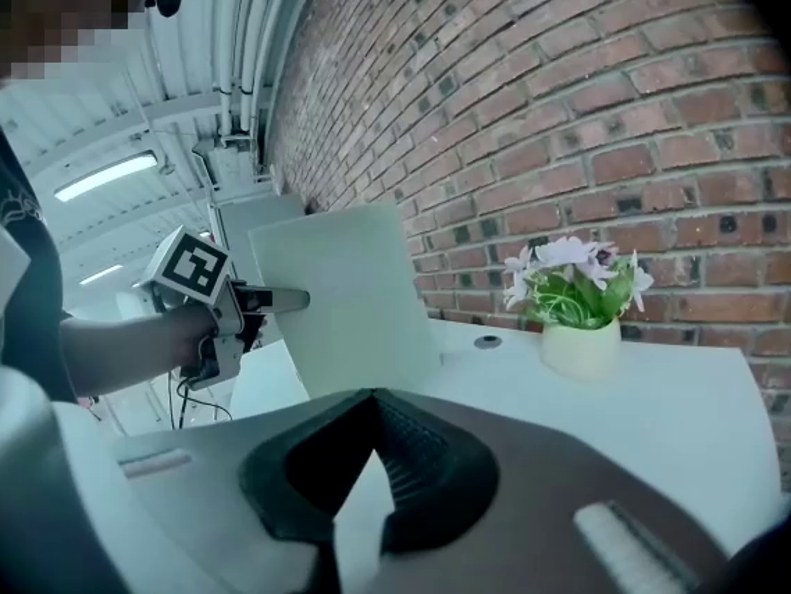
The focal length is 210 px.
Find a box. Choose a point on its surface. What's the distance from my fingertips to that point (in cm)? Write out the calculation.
Where the fingertips would meet: at (358, 383), depth ~ 10.7 cm
Box: at (346, 291), depth ~ 31.5 cm
Ahead = object depth - fingertip depth = 31.5 - 10.7 = 20.8 cm
Right of the fingertips ~ -3.1 cm
Down from the fingertips ~ -4.2 cm
Distance = sqrt(ahead**2 + right**2 + down**2) = sqrt(20.8**2 + (-3.1)**2 + (-4.2)**2) = 21.4 cm
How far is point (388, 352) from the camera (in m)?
0.34
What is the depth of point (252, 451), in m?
0.05
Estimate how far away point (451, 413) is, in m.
0.08
